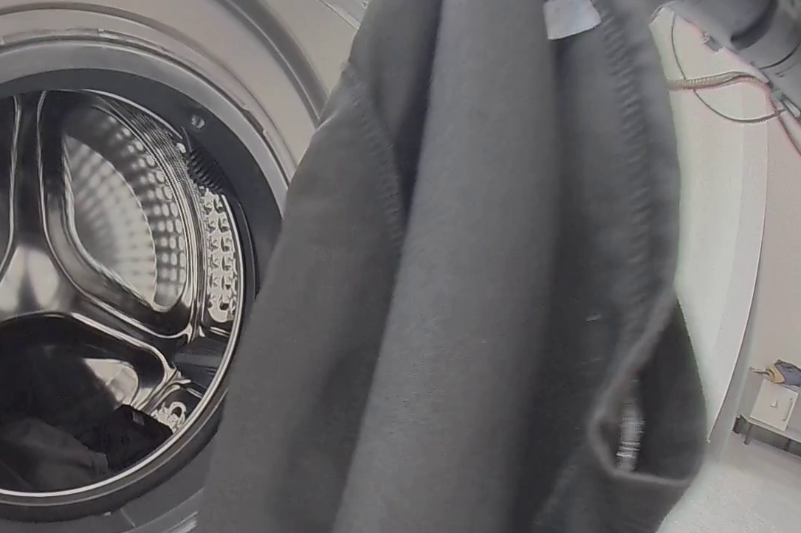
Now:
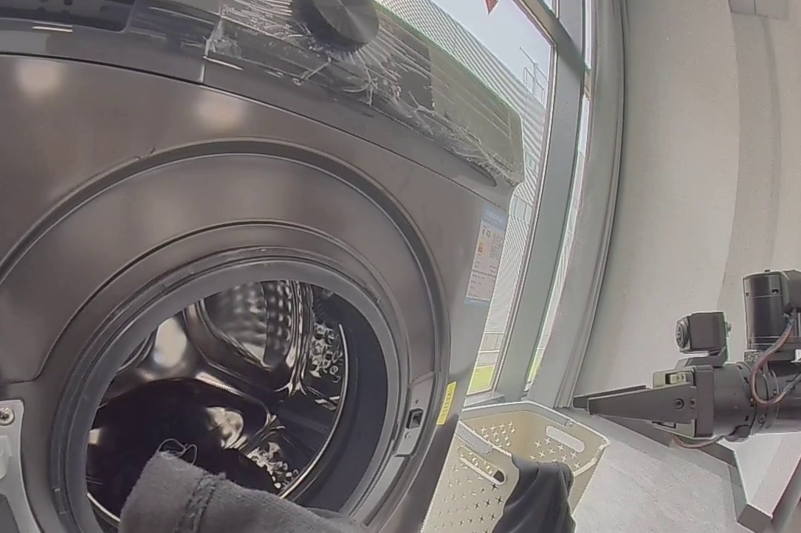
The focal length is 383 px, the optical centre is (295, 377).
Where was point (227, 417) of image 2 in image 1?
[117, 371]
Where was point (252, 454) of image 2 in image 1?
[151, 413]
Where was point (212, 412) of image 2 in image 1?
[99, 365]
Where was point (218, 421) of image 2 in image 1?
[107, 376]
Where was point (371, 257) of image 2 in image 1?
[253, 80]
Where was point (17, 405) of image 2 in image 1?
out of view
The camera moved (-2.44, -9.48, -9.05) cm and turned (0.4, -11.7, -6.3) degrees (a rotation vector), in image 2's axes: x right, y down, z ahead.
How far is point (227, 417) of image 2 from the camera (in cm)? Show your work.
Same point in image 1: (117, 371)
Lens distortion: too large to triangulate
Estimated depth ≈ 63.1 cm
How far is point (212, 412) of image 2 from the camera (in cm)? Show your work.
Same point in image 1: (99, 365)
Lens distortion: too large to triangulate
Estimated depth ≈ 60.9 cm
